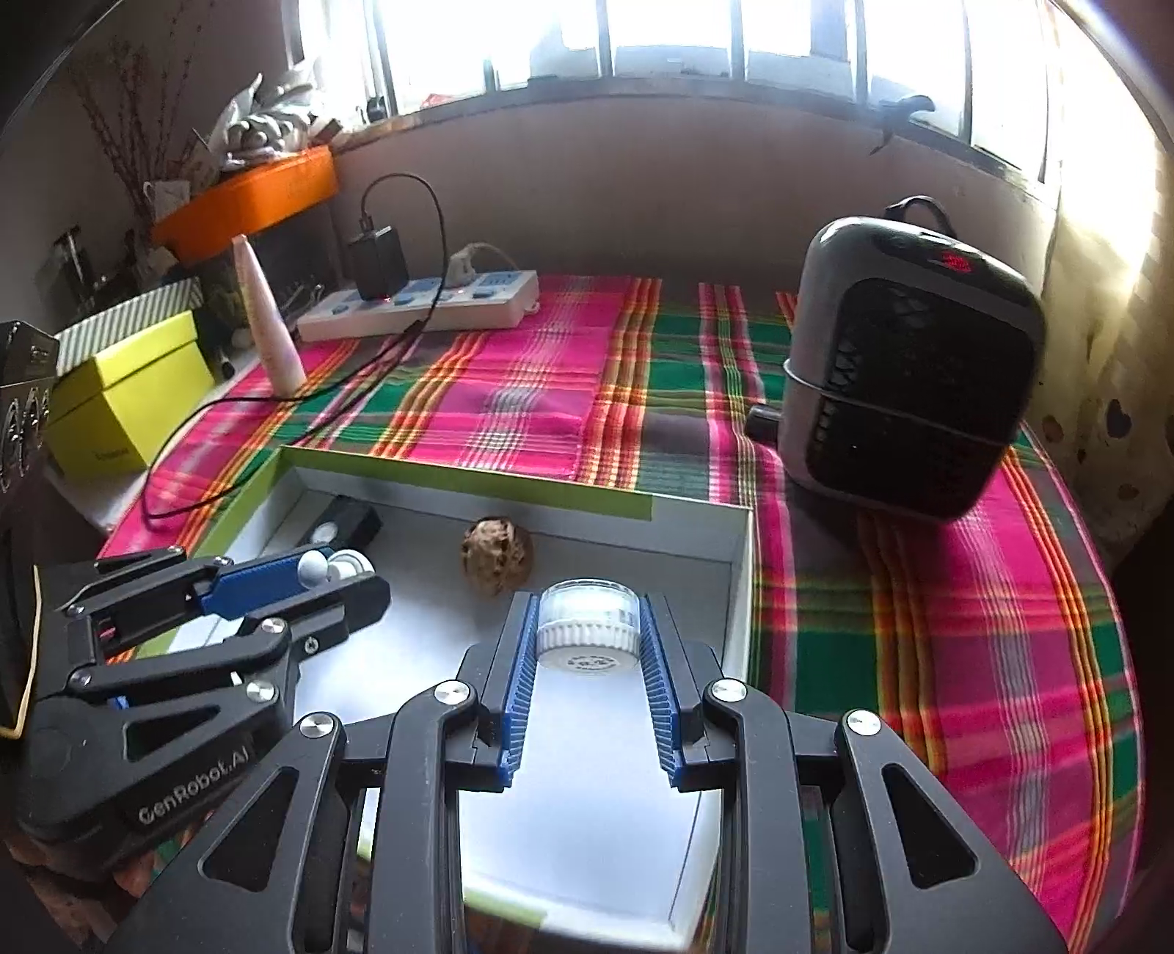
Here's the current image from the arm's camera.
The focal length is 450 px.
If the camera may only move in a straight line, which of the brown wrinkled walnut or the white power strip is the shorter trip to bump? -> the brown wrinkled walnut
Printing this photo line by line beginning at the top, would the white power strip start printing earlier than the brown wrinkled walnut? -> yes
